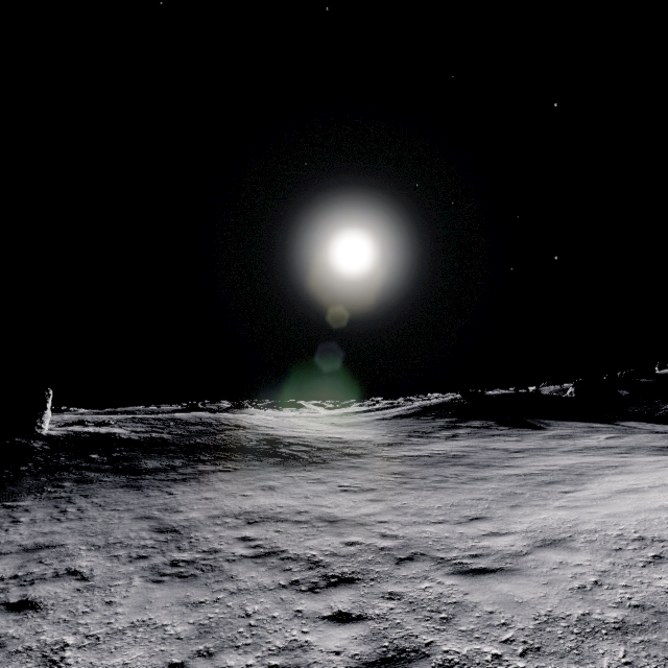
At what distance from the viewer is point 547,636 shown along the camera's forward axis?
394cm

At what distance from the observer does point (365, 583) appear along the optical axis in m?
5.81

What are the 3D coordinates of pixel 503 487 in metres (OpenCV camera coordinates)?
(5.34, 4.84, 10.51)

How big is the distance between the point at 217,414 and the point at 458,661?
30.6 meters

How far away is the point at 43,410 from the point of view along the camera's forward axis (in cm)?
2152

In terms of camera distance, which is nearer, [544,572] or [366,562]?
[544,572]

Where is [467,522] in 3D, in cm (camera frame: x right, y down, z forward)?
(322, 456, 808)

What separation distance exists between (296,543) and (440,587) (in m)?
3.61

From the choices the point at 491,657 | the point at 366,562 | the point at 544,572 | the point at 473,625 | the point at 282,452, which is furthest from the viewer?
the point at 282,452

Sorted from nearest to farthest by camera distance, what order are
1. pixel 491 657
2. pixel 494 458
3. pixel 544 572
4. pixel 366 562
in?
pixel 491 657 < pixel 544 572 < pixel 366 562 < pixel 494 458

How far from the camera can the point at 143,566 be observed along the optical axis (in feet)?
23.4

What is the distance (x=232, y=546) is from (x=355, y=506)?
12.3ft

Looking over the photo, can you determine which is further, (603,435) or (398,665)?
(603,435)

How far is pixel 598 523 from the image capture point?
681 cm

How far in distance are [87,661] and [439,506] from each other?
7990mm

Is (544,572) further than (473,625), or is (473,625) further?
(544,572)

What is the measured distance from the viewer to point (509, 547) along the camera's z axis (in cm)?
644

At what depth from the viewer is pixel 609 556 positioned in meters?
5.41

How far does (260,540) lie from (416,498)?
4.90 m

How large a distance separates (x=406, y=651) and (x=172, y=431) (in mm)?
23753

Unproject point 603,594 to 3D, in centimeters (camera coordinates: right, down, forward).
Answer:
(358, 345, 443)

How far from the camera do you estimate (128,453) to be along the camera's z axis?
1839 cm

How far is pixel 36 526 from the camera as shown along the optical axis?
9828 mm
